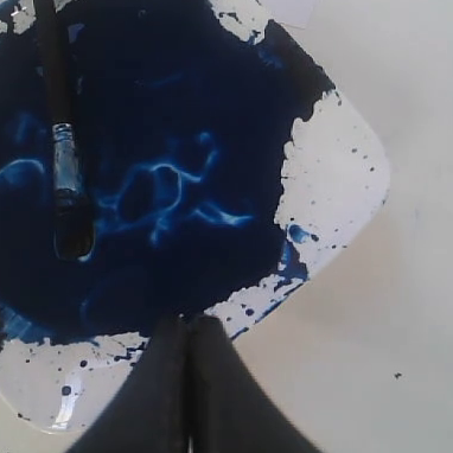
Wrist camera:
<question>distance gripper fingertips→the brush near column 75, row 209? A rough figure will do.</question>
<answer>22 cm</answer>
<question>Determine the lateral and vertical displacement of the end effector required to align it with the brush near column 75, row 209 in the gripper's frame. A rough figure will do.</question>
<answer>6 cm left; 4 cm down</answer>
